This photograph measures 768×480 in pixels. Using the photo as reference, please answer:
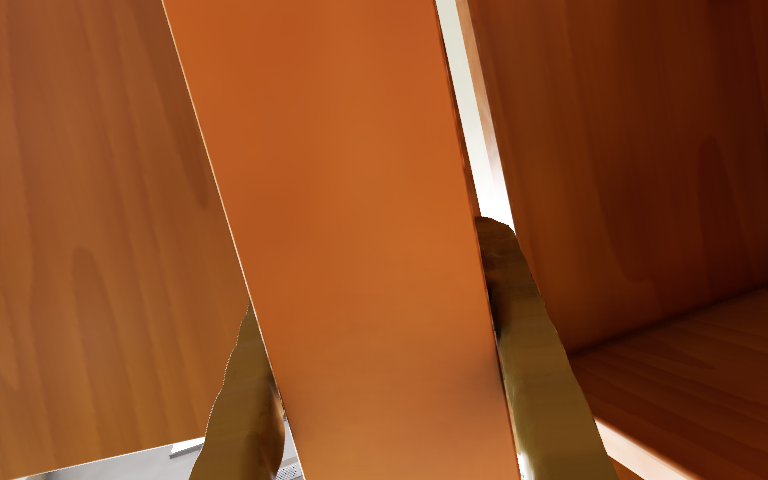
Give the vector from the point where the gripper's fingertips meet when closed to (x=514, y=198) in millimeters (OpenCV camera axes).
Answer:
(78, -37, 123)

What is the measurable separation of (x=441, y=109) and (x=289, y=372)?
0.06 m

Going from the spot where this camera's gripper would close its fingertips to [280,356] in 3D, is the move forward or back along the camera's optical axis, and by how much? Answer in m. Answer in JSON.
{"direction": "back", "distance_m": 0.067}

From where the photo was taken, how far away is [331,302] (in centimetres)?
10.3

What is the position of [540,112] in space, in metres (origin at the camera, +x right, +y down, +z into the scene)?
(0.095, -0.077, 0.298)

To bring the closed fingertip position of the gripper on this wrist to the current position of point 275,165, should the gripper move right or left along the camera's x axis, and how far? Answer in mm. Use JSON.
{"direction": "left", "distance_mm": 22}

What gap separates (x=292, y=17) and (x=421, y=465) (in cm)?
9.8

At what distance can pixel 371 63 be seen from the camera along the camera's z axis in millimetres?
92

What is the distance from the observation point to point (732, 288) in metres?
0.34

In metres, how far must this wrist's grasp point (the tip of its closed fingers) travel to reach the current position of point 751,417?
0.17

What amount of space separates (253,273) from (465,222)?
4.5 centimetres

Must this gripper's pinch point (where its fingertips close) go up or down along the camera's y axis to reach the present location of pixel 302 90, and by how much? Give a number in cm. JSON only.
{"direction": "up", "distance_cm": 4.1}

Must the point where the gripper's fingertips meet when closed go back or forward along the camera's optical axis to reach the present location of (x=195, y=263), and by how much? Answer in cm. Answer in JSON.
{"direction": "forward", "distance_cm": 12.0}

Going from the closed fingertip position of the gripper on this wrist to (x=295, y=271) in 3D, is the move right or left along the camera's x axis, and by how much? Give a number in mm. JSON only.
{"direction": "left", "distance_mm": 19}

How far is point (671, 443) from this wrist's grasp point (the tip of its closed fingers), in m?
0.14

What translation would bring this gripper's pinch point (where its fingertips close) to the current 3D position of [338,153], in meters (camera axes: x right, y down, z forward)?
(-0.010, -0.029, -0.077)

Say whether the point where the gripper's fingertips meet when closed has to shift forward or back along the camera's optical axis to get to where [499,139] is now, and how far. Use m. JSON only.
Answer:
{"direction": "forward", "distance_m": 0.119}

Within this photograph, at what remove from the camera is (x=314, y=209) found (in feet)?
0.32

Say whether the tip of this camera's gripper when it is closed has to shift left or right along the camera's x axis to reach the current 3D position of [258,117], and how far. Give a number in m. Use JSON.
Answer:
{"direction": "left", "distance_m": 0.025}

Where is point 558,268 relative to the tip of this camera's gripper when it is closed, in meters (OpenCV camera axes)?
(0.108, 0.006, 0.132)
